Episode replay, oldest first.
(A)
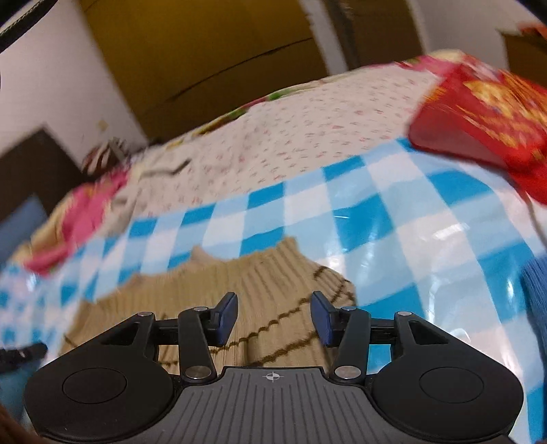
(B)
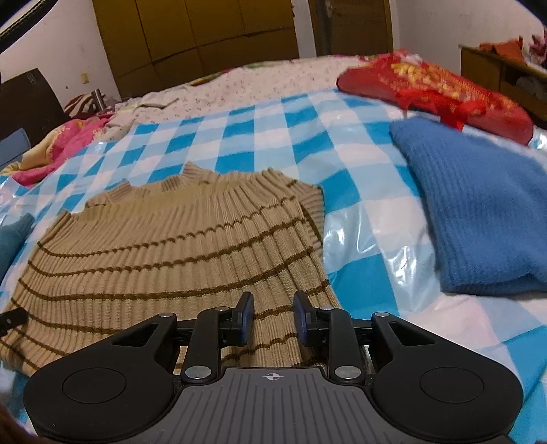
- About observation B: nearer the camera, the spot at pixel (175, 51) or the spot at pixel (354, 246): the spot at pixel (354, 246)
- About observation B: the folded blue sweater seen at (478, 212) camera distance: 15.0 cm
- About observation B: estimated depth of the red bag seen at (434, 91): 34.4 cm
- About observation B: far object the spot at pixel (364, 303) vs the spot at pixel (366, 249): the spot at pixel (366, 249)
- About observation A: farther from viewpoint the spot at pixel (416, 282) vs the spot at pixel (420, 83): the spot at pixel (420, 83)
